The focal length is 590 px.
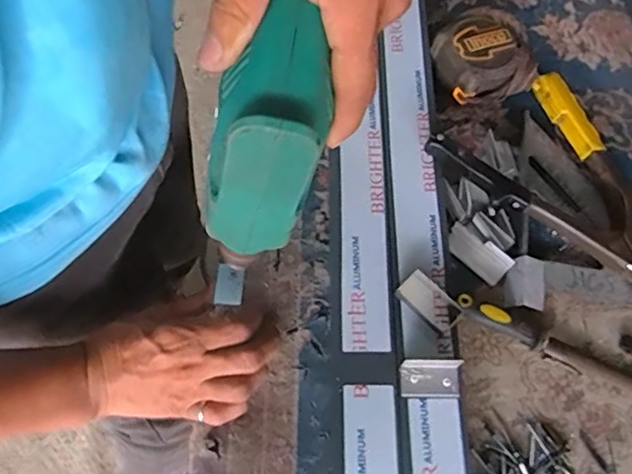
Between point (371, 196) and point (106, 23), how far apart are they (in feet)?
0.926

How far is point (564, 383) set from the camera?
19.06 inches

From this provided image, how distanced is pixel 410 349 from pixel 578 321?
6.07 inches

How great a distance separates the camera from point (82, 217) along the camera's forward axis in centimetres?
44.1

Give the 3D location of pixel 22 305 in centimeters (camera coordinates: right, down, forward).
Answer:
(-22.4, 5.2, 45.3)

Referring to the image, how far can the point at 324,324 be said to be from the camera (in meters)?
0.495

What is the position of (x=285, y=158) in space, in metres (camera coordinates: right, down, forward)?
(-0.014, -0.038, 0.281)

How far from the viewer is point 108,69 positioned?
1.060 ft

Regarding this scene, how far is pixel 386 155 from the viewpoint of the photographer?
533 millimetres

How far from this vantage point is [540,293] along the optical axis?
0.497 m

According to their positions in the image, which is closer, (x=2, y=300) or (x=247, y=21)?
(x=247, y=21)

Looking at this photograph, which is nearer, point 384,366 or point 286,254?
point 384,366

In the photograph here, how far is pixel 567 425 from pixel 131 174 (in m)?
0.399

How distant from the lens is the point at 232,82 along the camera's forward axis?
29.0 cm

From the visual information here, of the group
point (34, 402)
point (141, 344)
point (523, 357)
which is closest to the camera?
point (34, 402)

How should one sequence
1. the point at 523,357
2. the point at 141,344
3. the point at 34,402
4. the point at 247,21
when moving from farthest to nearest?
the point at 523,357, the point at 141,344, the point at 34,402, the point at 247,21

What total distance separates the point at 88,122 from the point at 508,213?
1.158ft

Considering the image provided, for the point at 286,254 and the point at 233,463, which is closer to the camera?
the point at 233,463

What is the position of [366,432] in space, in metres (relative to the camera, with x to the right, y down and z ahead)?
(0.037, 0.145, 0.441)

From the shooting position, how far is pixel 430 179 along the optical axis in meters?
0.523

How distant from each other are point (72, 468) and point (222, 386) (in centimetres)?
87.3

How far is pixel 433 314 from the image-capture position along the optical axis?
473 mm

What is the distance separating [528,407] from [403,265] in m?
0.151
